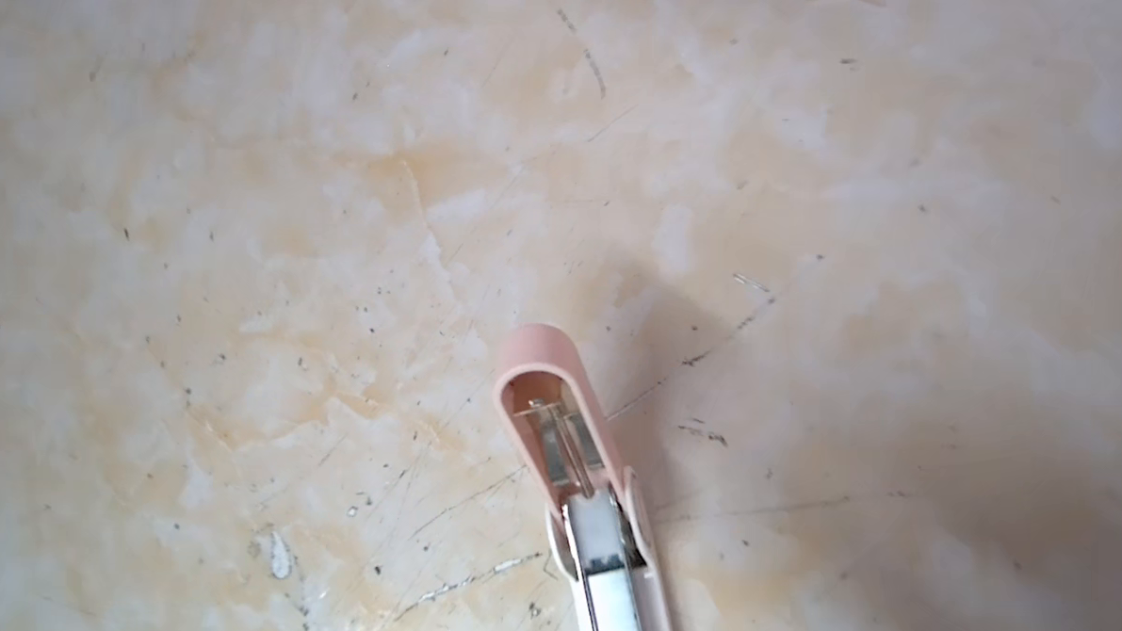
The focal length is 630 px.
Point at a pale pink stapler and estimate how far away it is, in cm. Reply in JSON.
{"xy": [601, 542], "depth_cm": 19.4}
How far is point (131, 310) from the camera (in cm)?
28.9
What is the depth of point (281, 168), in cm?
28.7
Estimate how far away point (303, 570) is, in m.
0.233
